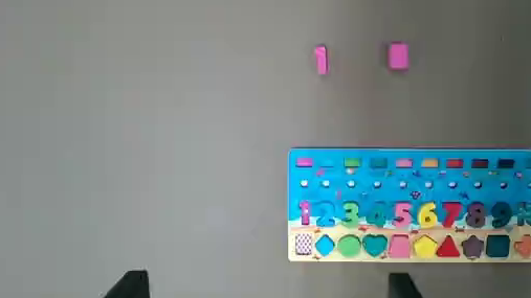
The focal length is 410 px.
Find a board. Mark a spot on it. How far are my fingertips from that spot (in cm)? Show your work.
Where the fingertips would meet: at (271, 278), depth ≈ 15.6 cm
Board: at (439, 203), depth ≈ 61.6 cm
Ahead = object depth - fingertip depth = 61.6 - 15.6 = 46.0 cm
Right of the fingertips ≈ 23.1 cm
Down from the fingertips ≈ 3.5 cm
Total distance = √(ahead² + right² + down²) = √(46.0² + 23.1² + 3.5²) = 51.6 cm
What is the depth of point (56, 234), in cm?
63.5
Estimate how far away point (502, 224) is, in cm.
62.2
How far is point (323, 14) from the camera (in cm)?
57.1
